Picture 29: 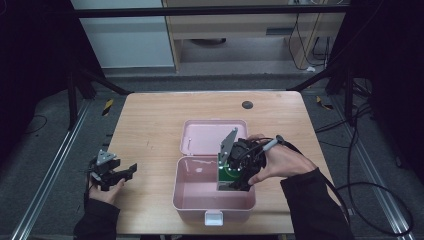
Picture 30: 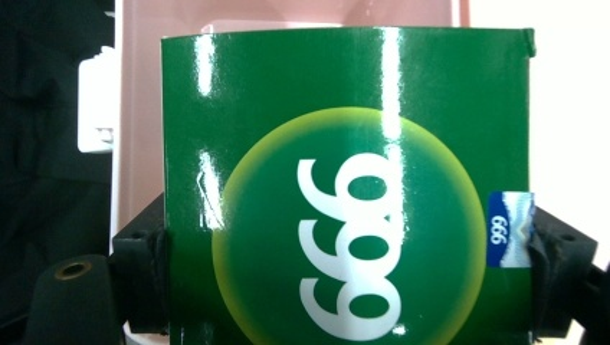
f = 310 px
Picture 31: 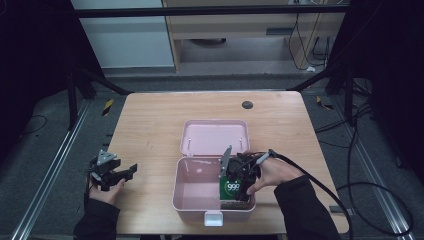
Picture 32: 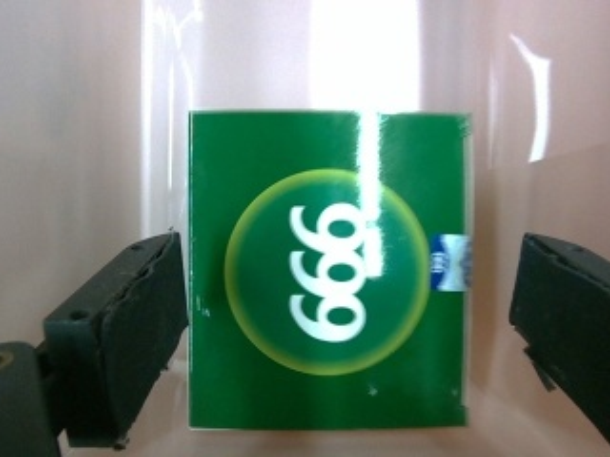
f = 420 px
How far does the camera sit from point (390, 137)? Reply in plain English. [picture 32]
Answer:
Measured from the camera, point (390, 137) is 4.5 inches away.
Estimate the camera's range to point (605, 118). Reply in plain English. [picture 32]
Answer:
Measured from the camera, point (605, 118) is 7.2 inches away.
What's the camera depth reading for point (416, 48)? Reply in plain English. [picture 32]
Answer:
Point (416, 48) appears at a camera distance of 7.0 inches.
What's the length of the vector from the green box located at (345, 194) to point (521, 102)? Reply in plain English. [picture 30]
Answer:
The distance from the green box located at (345, 194) to point (521, 102) is 1.6 inches.
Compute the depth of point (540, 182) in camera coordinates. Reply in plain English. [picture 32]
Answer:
From where the picture was taken, point (540, 182) is about 7.2 inches away.
